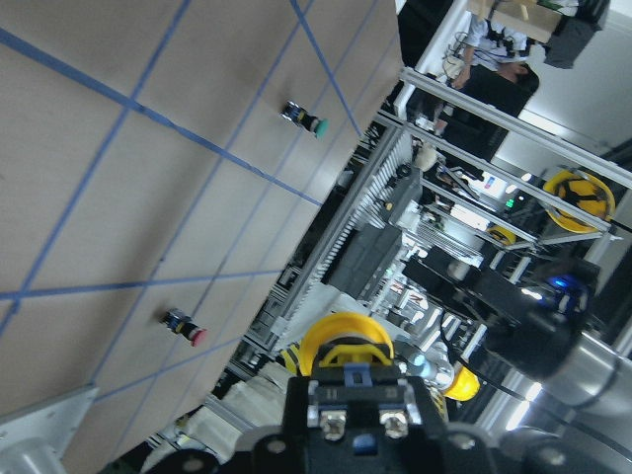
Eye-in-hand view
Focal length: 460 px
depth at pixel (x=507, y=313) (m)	0.442
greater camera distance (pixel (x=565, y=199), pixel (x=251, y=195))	pixel (x=565, y=199)
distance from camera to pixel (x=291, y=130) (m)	0.910
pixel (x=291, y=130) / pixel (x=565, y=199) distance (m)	1.380
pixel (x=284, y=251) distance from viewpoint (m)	1.333
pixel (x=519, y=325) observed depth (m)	0.451
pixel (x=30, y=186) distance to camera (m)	0.431
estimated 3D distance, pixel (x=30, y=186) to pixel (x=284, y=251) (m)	0.923
